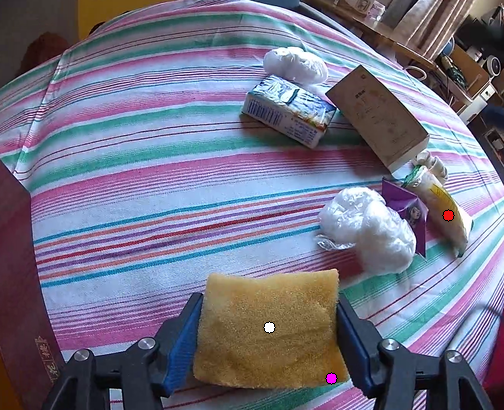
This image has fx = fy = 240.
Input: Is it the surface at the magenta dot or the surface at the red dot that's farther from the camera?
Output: surface at the red dot
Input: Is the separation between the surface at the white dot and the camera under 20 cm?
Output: yes
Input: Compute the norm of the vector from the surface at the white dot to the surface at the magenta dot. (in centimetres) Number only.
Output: 3.8
